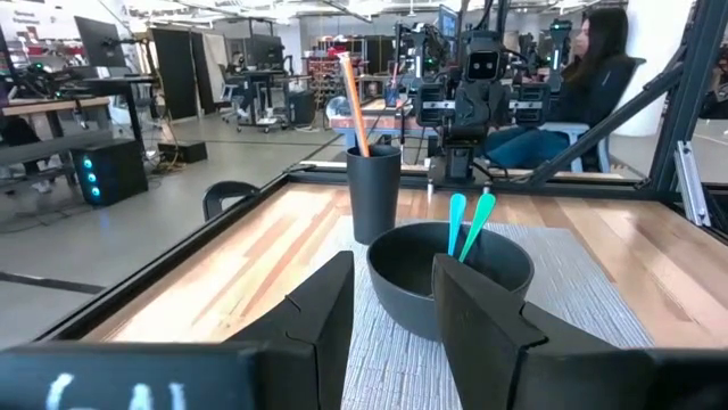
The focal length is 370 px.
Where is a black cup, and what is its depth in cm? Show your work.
Location: (375, 171)
Endpoints: (350, 194), (397, 194)
Size in pixels = 397 − 350 = 47 px
Physical size ≈ 6.5 cm
Depth = focal length × physical size / size in pixels = 370 × 6.5 / 47 = 51.2 cm
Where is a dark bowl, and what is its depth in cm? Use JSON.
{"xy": [400, 254], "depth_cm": 40.5}
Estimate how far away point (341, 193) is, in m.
0.756
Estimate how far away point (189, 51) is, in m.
4.457
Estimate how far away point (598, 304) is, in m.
0.398
